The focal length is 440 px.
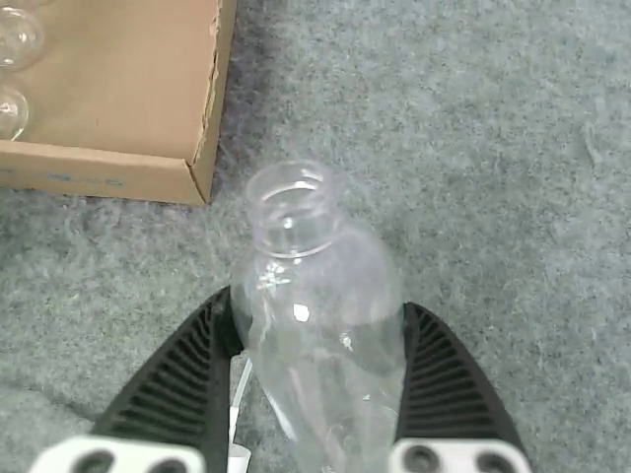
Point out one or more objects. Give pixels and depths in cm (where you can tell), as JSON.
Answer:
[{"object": "box", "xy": [118, 99], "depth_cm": 24.8}, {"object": "uncapped clear bottle", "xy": [315, 325]}]

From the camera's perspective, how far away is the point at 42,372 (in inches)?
8.25

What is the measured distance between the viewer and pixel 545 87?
0.278 m

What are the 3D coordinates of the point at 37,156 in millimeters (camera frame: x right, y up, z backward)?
(-120, 34, -186)

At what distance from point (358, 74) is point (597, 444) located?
23.9 centimetres

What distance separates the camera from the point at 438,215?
0.817 ft

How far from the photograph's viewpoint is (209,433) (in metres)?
0.087

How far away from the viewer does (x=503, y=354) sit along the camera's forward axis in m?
0.232

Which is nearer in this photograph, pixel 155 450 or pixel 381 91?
pixel 155 450

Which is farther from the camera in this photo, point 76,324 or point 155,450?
point 76,324

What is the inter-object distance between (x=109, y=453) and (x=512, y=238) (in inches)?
8.94

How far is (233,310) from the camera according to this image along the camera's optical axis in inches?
5.28

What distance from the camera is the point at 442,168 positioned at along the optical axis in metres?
0.257

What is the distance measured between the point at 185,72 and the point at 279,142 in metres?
0.068

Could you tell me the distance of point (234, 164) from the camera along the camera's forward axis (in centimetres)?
24.6

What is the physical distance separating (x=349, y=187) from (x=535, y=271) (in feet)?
0.369

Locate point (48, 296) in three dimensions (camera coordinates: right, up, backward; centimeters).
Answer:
(-13.5, -2.8, -21.9)

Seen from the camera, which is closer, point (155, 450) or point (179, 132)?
point (155, 450)
